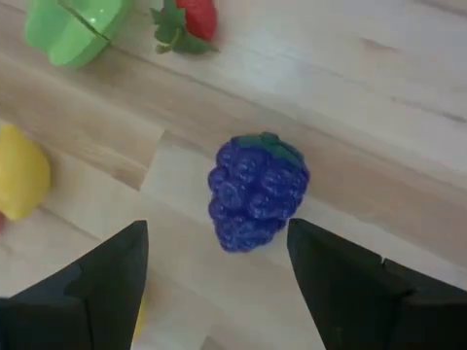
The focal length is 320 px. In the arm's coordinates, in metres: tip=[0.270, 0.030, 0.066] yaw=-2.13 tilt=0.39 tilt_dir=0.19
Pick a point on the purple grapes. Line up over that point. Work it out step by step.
Purple grapes: at (259, 191)
Going straight down, the gripper lands at: (234, 210)
Offset right in the image ≈ 0.010 m
Offset up in the image ≈ 0.010 m
Image right, in the arm's axes = (cos(yaw), sin(yaw)) = (cos(-2.13), sin(-2.13)) = (-0.531, -0.848)
Image up, in the arm's axes = (-sin(yaw), cos(yaw)) = (0.848, -0.531)
Move = offset right × image right + offset up × image up = 0.010 × (-0.531, -0.848) + 0.010 × (0.848, -0.531) = (0.003, -0.014) m
New position = tip + move = (0.270, 0.030) + (0.003, -0.014) = (0.273, 0.016) m
Distance to move = √(0.003² + (-0.014)²) = 0.014 m
Lined up before the move (within 0.02 m)? 0.014 < 0.02, so yes
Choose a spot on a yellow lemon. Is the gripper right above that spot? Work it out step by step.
Yellow lemon: at (13, 174)
Going straight down, the gripper lands at: (234, 210)
Offset right in the image ≈ -0.136 m
Offset up in the image ≈ 0.013 m
Image right, in the arm's axes = (cos(yaw), sin(yaw)) = (cos(-2.13), sin(-2.13)) = (-0.531, -0.848)
Image up, in the arm's axes = (-sin(yaw), cos(yaw)) = (0.848, -0.531)
Move = offset right × image right + offset up × image up = -0.136 × (-0.531, -0.848) + 0.013 × (0.848, -0.531) = (0.083, 0.108) m
New position = tip + move = (0.270, 0.030) + (0.083, 0.108) = (0.353, 0.138) m
Distance to move = √(0.083² + 0.108²) = 0.136 m
Lined up (within 0.02 m)? 0.136 ≥ 0.02, so no
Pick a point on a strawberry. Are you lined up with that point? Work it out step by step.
Strawberry: at (190, 19)
Going straight down, the gripper lands at: (234, 210)
Offset right in the image ≈ -0.026 m
Offset up in the image ≈ 0.095 m
Image right, in the arm's axes = (cos(yaw), sin(yaw)) = (cos(-2.13), sin(-2.13)) = (-0.531, -0.848)
Image up, in the arm's axes = (-sin(yaw), cos(yaw)) = (0.848, -0.531)
Move = offset right × image right + offset up × image up = -0.026 × (-0.531, -0.848) + 0.095 × (0.848, -0.531) = (0.094, -0.028) m
New position = tip + move = (0.270, 0.030) + (0.094, -0.028) = (0.364, 0.002) m
Distance to move = √(0.094² + (-0.028)²) = 0.098 m
Lined up (within 0.02 m)? 0.098 ≥ 0.02, so no
